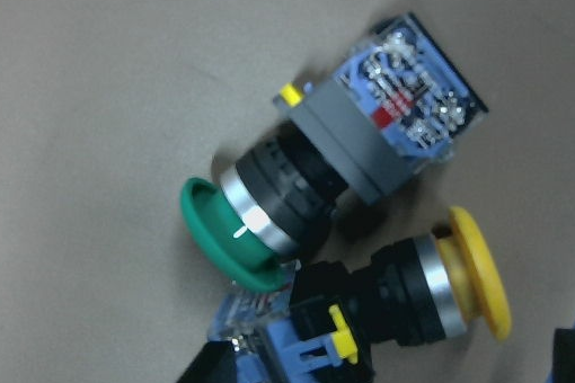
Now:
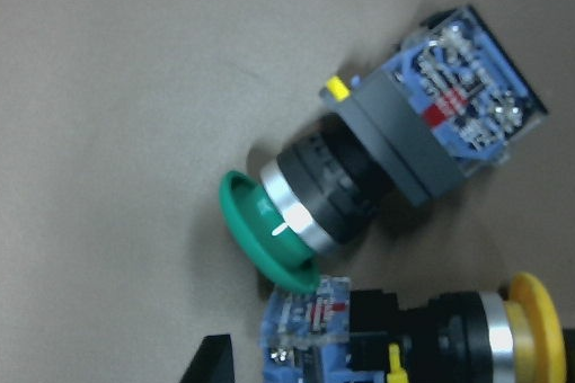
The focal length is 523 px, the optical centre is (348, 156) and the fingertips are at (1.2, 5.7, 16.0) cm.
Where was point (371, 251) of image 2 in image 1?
[332, 251]
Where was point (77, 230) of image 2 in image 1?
[38, 229]
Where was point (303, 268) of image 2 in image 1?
[266, 269]
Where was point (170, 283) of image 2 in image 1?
[133, 283]
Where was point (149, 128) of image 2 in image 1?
[109, 129]
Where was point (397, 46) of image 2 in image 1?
[346, 52]
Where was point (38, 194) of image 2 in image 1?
out of view
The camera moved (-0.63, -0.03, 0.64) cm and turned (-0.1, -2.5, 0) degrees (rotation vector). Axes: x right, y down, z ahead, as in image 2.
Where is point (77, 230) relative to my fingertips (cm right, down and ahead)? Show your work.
Same point in image 1: (38, 229)
Lens distortion: small
Without the rotation = (38, 229) rotated by (0.1, 2.5, 0) degrees = (68, 226)
Parallax in x = 68 − 77 = -9 px, too small to triangulate
Depth ≈ 16.4 cm
Right of the camera = (x − centre x) × depth ÷ focal length = (77 − 348) × 16.4 ÷ 523 = -8.5 cm
Down from the camera = (y − centre y) × depth ÷ focal length = (230 − 156) × 16.4 ÷ 523 = 2.3 cm
From the fingertips = (right, down, depth) − fingertips = (-8.5, 2.3, 16.4) − (1.2, 5.7, 16.0) = (-9.7, -3.4, 0.4) cm
If I closed now, would that point be between the fingertips? no
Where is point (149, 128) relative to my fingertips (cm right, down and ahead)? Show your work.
Same point in image 1: (109, 129)
Lens distortion: small
Without the rotation = (109, 129) rotated by (0.1, 2.5, 0) degrees = (136, 129)
Parallax in x = 136 − 149 = -13 px
Pixels from centre = 136 − 348 = -212 px
Depth = (focal length × move right − pixels from centre × move ahead) ÷ parallax = (523 × (-0.63) − (-212) × 0.64) ÷ (-13) = (-329.49 − (-135.68)) ÷ (-13) = -193.81 ÷ (-13) = 14.9 cm
Right of the camera = (x − centre x) × depth ÷ focal length = (149 − 348) × 14.9 ÷ 523 = -5.7 cm
Down from the camera = (y − centre y) × depth ÷ focal length = (128 − 156) × 14.9 ÷ 523 = -0.8 cm
From the fingertips = (right, down, depth) − fingertips = (-5.7, -0.8, 14.9) − (1.2, 5.7, 16.0) = (-6.9, -6.5, -1.1) cm
If I closed now, would that point be between the fingertips? no
